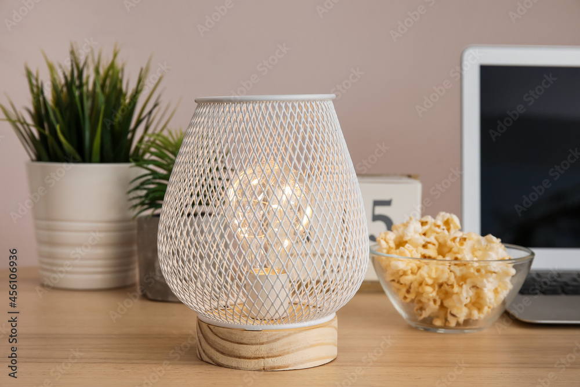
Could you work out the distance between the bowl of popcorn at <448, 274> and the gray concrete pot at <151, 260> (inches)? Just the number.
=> 11.3
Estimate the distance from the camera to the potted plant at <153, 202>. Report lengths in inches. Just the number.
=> 31.4
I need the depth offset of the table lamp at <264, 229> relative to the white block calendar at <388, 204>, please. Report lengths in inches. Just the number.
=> -9.4
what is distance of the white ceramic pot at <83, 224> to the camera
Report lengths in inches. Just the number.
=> 31.6
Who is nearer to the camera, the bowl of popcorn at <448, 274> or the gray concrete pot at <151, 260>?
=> bowl of popcorn
